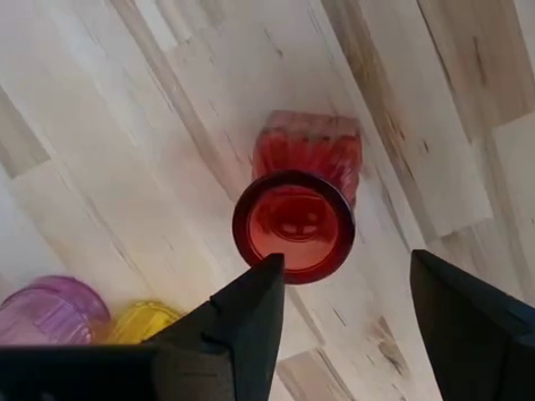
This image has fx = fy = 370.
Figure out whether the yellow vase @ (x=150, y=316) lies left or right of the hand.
My answer: left.
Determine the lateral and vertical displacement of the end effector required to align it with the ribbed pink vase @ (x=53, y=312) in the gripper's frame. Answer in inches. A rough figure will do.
You'd move 7 inches to the left and 3 inches down.
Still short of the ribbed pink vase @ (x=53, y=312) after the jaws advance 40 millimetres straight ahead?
yep
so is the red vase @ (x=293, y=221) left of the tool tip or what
yep
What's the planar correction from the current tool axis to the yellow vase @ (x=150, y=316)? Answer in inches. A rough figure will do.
The in-plane displacement from the gripper axis to the yellow vase @ (x=150, y=316) amounts to 5 inches to the left and 4 inches down.
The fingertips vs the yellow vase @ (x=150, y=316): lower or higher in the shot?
In the shot, the fingertips appear higher than the yellow vase @ (x=150, y=316).
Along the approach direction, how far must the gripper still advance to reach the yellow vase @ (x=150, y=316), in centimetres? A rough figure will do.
Around 10 centimetres to go.
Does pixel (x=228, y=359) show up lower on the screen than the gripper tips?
Yep.
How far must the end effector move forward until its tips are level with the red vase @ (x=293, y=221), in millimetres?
13 millimetres ahead.
